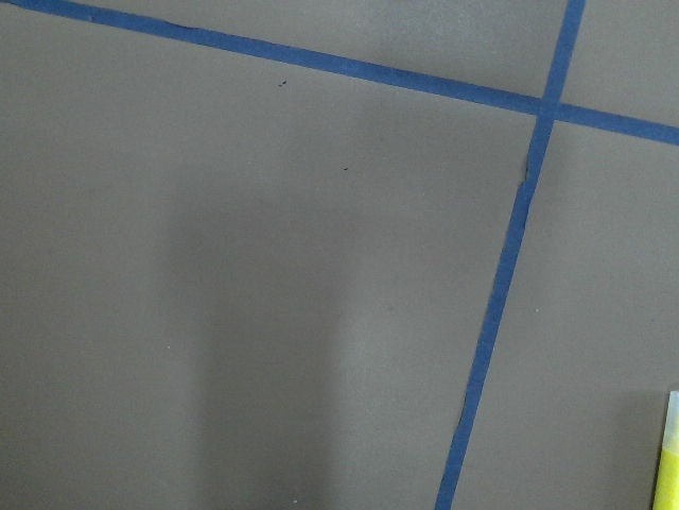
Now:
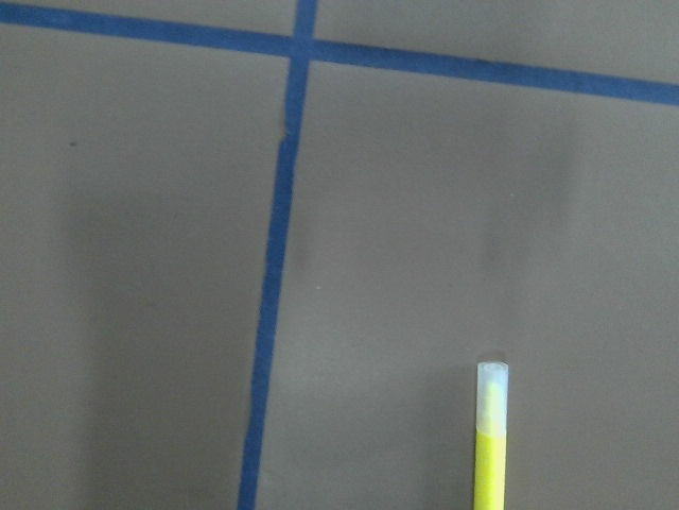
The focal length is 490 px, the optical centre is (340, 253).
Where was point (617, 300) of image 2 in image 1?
out of view
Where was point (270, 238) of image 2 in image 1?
[500, 264]
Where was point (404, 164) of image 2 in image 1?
[625, 212]
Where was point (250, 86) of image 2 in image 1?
[502, 137]
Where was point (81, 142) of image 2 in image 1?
[352, 170]
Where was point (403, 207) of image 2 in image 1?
[620, 249]
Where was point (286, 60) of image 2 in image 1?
[534, 117]
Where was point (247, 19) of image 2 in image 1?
[507, 83]
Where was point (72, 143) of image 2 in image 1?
[345, 170]
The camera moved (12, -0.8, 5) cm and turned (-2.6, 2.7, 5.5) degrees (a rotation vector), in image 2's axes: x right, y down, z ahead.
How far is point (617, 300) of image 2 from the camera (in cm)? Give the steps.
Same point in image 1: out of view, so can't triangulate
Depth ≈ 25.5 cm
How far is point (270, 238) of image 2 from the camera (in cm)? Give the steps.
Same point in image 1: (500, 264)
Lens distortion: small
Corrected for the turn = (500, 264) rotated by (2.6, -2.7, -5.5) degrees = (474, 228)
Shift in x = 474 − 270 = 204 px
Pixels from centre = 474 − 340 = 134 px
Depth = (focal length × move right − pixels from centre × move ahead) ÷ shift = (490 × 12 − 134 × 5) ÷ 204 = (5880 − 670) ÷ 204 = 5210 ÷ 204 = 25.5 cm
